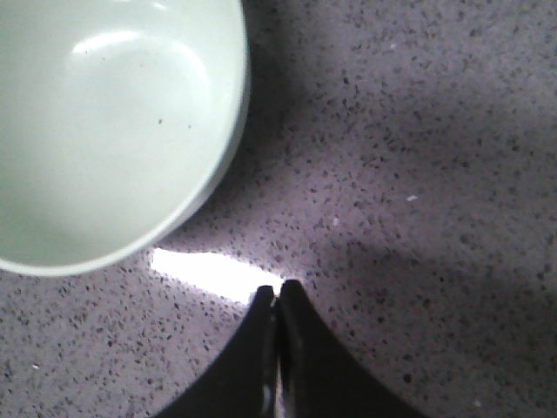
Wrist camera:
Depth of the spot at pixel (14, 45) from the viewer? In millimeters, please.

about 188 millimetres

Estimate depth: the spot at pixel (277, 77). In millimeters, please.

about 185 millimetres

The spot at pixel (403, 251): more than 300 millimetres from the lens or not? Answer yes or no.

no

Is the spot at pixel (190, 289) located more distant from the camera compared to the spot at pixel (261, 333)? Answer yes or no.

yes

Find the distance between the spot at pixel (287, 194) and the camera. In millimeters, please.

about 181 millimetres

Please give distance of the spot at pixel (277, 77) from the spot at pixel (261, 333). In millimeters, please.

about 127 millimetres

Distance of the spot at pixel (365, 147) from the lens? In millimeters, please.

about 176 millimetres

